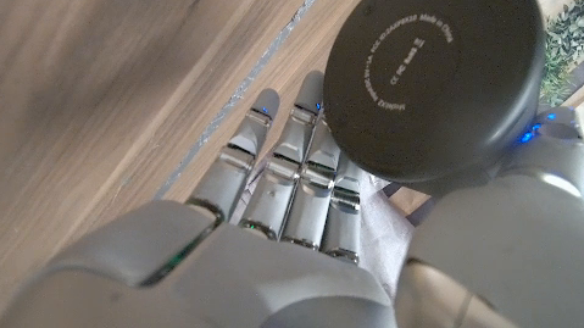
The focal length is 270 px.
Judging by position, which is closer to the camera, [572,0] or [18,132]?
[18,132]

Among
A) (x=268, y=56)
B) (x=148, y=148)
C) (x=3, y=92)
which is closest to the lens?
(x=3, y=92)

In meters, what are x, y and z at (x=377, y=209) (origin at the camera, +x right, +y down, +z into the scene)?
(0.178, 0.087, 0.543)

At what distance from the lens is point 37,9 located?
138 mm

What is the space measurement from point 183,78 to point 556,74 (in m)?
0.598

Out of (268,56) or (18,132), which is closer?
(18,132)

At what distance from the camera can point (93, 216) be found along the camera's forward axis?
27.8 centimetres

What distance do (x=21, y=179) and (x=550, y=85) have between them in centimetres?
69.2

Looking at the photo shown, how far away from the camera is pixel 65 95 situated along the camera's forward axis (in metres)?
0.175

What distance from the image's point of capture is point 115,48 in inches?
6.95

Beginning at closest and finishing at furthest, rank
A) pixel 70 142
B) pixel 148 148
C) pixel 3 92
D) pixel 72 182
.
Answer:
pixel 3 92 < pixel 70 142 < pixel 72 182 < pixel 148 148

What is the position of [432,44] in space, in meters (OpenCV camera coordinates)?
(0.046, -0.036, 0.085)

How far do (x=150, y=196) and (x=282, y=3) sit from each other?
0.797 ft

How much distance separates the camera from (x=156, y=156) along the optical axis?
28.5 centimetres

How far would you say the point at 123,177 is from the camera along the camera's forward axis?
270 mm

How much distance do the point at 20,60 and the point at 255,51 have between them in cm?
17.8

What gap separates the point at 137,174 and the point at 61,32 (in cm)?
15.5

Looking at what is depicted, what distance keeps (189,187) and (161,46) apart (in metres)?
0.231

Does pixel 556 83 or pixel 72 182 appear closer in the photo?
pixel 72 182

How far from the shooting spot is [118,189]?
0.279 metres

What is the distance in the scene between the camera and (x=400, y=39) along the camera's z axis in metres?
0.093

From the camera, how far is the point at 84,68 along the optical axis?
17.3 cm

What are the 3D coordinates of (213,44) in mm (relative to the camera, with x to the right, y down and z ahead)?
(-62, -89, 235)
